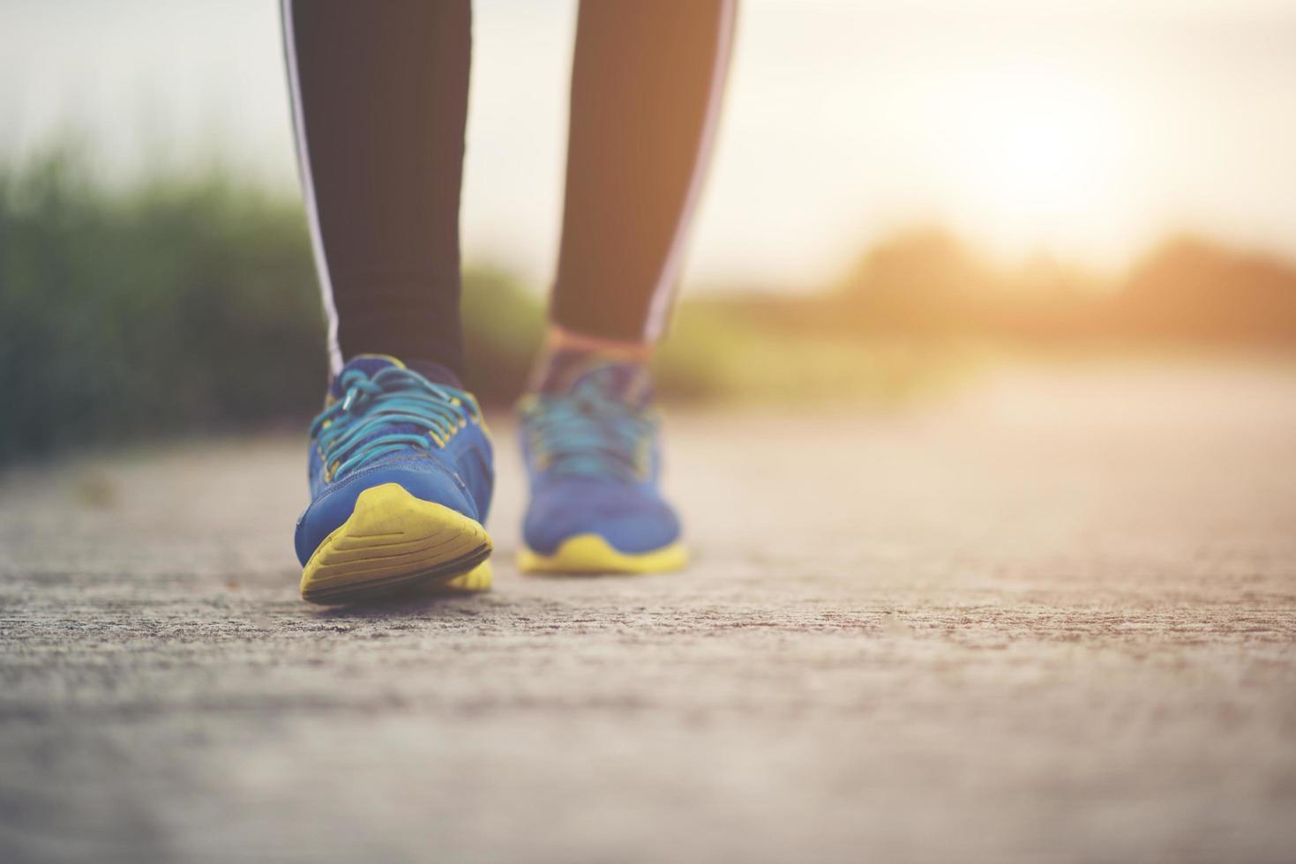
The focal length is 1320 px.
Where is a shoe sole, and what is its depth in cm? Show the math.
Position in the image: (397, 551)
Edge pixels: (306, 562), (489, 538)
Span in the image = √((489 - 306)² + (562 - 538)²) = 185 px
Real span ≈ 9.1 cm
Distance = focal length × real span / span in the image = 1320 × 9.1 / 185 = 64.9 cm
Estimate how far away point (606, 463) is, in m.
0.86
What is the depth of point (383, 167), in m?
0.75
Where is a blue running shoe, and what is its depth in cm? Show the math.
Position in the image: (395, 487)
Edge pixels: (383, 593), (408, 368)
Span in the image = √((408 - 383)² + (593 - 368)²) = 226 px
Real span ≈ 11.6 cm
Distance = focal length × real span / span in the image = 1320 × 11.6 / 226 = 67.8 cm
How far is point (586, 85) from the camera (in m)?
0.86
